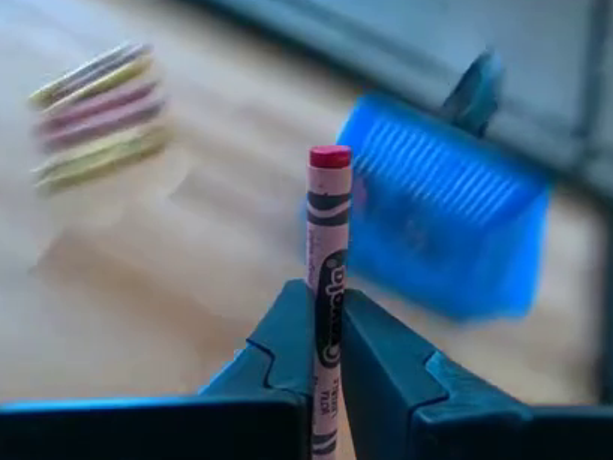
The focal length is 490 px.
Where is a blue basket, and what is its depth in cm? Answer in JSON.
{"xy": [450, 201], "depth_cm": 37.9}
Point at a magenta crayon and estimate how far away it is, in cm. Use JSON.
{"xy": [330, 158], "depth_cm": 9.0}
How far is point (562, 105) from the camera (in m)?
1.913
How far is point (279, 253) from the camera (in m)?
0.346
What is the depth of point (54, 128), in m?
0.353
